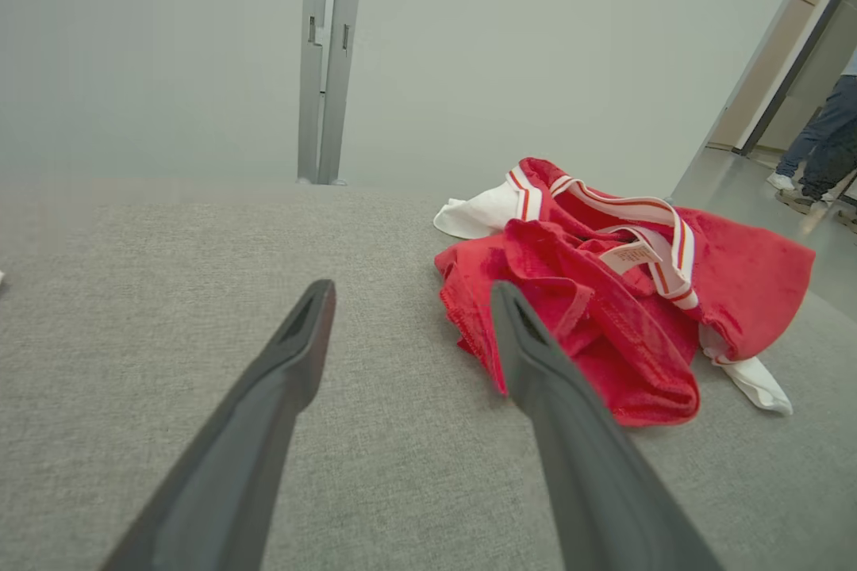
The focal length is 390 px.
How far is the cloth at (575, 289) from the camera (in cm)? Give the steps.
True size ≈ 23.0 cm
Edge pixels: (439, 254), (773, 341)
Size in the image = sqrt((773 - 439)^2 + (341 - 254)^2) = 345 px
Depth = focal length * true size / size in the image = 390 * 23.0 / 345 = 26.0 cm
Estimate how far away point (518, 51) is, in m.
0.71
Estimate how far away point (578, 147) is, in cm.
88.2
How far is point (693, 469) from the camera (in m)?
0.21
